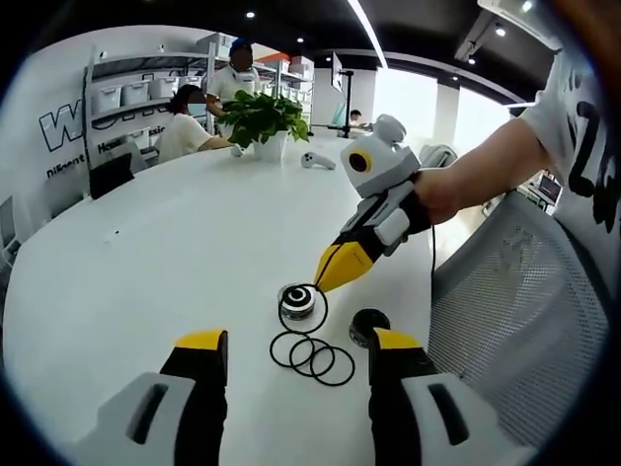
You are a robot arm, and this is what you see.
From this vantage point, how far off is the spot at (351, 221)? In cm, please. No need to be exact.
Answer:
It's 23 cm away.
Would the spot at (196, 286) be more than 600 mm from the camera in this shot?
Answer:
no
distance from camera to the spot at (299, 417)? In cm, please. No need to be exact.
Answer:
It's roughly 12 cm from the lens.
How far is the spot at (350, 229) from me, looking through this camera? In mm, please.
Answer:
Maybe 211 mm.
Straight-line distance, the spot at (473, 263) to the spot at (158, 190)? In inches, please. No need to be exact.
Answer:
About 32 in, straight-line.
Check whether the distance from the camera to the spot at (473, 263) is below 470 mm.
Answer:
yes
